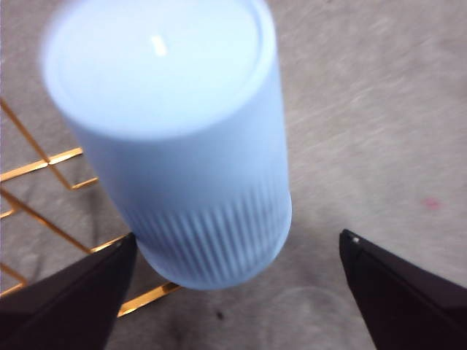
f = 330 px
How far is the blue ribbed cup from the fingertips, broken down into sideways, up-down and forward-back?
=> 1.8 centimetres left; 6.3 centimetres up; 3.1 centimetres back
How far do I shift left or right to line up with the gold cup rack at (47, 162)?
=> 14.4 centimetres left
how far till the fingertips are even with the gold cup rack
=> approx. 12.4 centimetres
